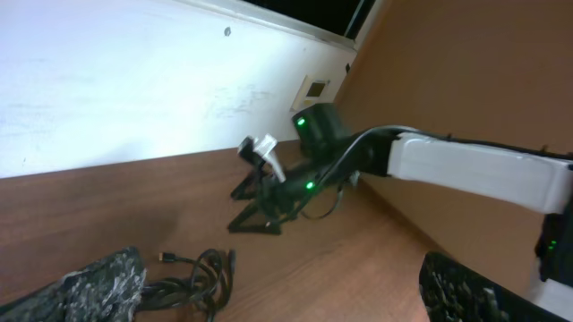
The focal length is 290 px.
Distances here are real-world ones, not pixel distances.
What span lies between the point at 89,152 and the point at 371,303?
0.67 meters

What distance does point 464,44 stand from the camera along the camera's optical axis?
82.2 cm

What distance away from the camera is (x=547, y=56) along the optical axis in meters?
0.71

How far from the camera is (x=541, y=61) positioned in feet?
2.35

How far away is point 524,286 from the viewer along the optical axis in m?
0.81

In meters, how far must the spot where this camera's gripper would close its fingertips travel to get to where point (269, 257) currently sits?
0.55

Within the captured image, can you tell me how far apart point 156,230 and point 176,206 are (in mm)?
78

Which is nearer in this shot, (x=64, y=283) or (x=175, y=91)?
(x=64, y=283)

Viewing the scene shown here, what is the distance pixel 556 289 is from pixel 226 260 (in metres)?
0.48

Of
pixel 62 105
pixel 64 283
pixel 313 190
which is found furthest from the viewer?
pixel 62 105

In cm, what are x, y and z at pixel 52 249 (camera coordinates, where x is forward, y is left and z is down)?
(44.7, 36.5, 13.6)

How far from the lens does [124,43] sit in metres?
0.50

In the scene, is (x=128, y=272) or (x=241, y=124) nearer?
(x=128, y=272)

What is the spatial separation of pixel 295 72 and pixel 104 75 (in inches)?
19.99

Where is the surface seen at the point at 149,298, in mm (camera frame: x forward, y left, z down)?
(428, 204, 203)

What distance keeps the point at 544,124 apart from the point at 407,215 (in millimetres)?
456

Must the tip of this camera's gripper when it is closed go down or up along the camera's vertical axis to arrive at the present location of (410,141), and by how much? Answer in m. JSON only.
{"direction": "up", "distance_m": 0.059}

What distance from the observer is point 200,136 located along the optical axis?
0.76 meters

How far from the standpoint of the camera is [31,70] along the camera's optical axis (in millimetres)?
437

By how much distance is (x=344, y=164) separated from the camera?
1.345 ft

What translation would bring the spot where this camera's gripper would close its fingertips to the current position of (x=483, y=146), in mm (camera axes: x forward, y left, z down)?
(242, -230, -52)

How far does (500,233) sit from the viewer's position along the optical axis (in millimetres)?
827

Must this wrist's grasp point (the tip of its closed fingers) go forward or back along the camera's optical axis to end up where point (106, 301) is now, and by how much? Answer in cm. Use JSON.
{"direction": "back", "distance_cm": 1.8}

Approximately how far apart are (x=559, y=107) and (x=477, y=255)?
459 mm

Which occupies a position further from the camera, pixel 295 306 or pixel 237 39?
pixel 237 39

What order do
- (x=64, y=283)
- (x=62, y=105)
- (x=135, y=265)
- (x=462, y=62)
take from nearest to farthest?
1. (x=64, y=283)
2. (x=135, y=265)
3. (x=62, y=105)
4. (x=462, y=62)

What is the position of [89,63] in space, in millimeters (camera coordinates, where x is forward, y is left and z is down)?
(482, 332, -165)
